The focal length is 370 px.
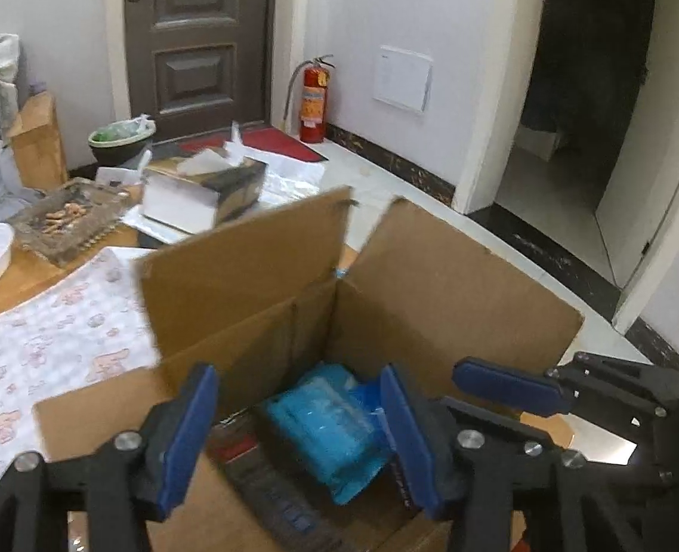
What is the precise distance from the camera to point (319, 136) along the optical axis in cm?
202.4

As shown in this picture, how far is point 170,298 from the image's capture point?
6.26 inches

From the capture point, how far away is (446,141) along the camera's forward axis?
152.1cm

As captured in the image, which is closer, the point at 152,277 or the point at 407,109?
the point at 152,277

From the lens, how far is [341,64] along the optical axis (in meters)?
1.769

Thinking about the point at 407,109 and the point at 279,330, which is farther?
the point at 407,109

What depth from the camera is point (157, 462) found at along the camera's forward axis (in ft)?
0.222

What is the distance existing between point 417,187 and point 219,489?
176.3cm

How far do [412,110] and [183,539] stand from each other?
1.767 metres

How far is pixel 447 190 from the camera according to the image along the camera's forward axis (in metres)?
1.626

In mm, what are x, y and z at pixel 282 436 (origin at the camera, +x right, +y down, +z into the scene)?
(-37, 111, 233)

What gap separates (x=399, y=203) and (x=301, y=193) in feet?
1.035

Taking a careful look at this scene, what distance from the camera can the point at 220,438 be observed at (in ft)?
0.821

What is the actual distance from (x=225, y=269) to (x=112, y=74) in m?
1.691

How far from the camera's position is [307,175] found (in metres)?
0.557

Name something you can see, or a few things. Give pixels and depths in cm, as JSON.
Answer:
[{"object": "open cardboard box", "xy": [426, 283], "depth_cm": 22.6}, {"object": "dark box-like pack", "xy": [289, 515], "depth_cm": 20.9}, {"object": "blue snack packet", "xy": [328, 420], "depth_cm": 23.6}, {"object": "tissue box", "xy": [206, 193], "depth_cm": 35.9}]

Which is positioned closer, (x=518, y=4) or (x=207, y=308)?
(x=207, y=308)

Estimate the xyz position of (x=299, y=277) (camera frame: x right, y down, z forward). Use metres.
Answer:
(-0.025, 0.001, 0.226)
